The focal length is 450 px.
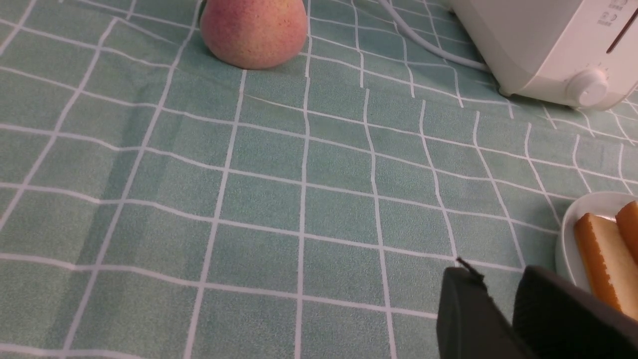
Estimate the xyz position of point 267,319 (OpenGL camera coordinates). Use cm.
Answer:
(-2.5, -6.3, -21.0)

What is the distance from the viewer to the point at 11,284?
17.9cm

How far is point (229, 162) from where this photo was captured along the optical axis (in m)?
0.27

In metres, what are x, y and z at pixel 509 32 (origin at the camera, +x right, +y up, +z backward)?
(0.174, 0.142, -0.420)

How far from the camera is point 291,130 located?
311 millimetres

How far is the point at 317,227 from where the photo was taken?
0.26 metres

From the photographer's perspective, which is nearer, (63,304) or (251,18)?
(63,304)

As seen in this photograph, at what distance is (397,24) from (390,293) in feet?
1.09

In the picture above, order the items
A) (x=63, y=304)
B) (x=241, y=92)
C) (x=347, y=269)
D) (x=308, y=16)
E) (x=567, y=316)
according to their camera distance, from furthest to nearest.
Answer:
(x=308, y=16)
(x=241, y=92)
(x=347, y=269)
(x=63, y=304)
(x=567, y=316)

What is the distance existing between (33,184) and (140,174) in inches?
1.89

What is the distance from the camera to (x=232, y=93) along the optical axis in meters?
0.31

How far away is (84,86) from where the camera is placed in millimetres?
267

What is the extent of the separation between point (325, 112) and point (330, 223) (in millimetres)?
107

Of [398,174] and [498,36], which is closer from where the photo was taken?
[398,174]

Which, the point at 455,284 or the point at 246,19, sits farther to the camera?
the point at 246,19

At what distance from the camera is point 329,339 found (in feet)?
0.70

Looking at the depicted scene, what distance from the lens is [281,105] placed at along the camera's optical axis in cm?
32.5

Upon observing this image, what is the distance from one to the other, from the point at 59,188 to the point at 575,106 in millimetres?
456

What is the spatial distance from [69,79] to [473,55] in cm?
39.6

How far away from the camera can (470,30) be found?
481 millimetres

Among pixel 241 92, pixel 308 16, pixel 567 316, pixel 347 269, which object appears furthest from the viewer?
pixel 308 16

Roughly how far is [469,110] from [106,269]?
12.59 inches

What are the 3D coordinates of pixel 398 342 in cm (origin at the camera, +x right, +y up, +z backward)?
(3.8, -7.9, -22.7)
